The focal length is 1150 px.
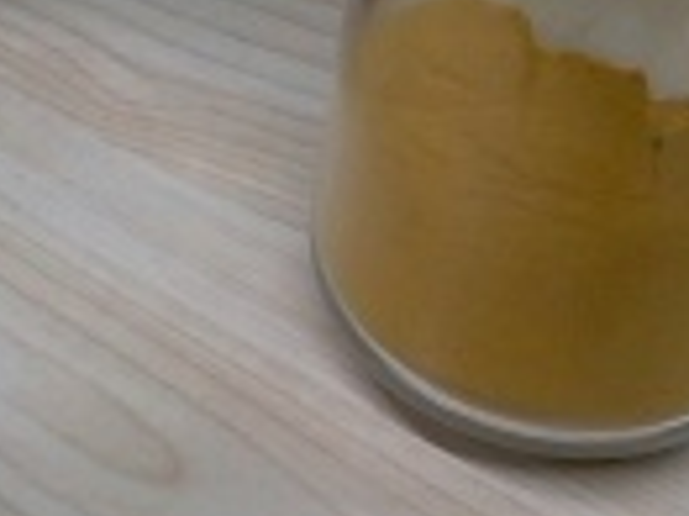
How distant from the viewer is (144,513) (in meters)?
0.13

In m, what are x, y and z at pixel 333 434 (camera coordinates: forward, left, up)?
(0.137, 0.001, -0.021)

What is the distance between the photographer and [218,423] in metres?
0.14

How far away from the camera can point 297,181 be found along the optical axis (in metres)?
0.17

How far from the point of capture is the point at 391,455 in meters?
0.14

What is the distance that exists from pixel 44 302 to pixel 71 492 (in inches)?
1.21

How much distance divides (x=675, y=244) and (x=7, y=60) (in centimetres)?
11.6

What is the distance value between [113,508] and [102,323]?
0.03 m

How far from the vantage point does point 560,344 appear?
12.4cm

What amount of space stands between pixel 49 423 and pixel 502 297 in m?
0.06

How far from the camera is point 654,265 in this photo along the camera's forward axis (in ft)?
0.39

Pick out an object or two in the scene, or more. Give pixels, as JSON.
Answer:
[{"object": "yellow jar", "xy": [607, 150]}]

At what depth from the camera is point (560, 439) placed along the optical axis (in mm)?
129

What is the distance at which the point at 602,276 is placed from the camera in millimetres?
120

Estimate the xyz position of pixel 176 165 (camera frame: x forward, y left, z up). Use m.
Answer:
(0.172, 0.024, 0.013)
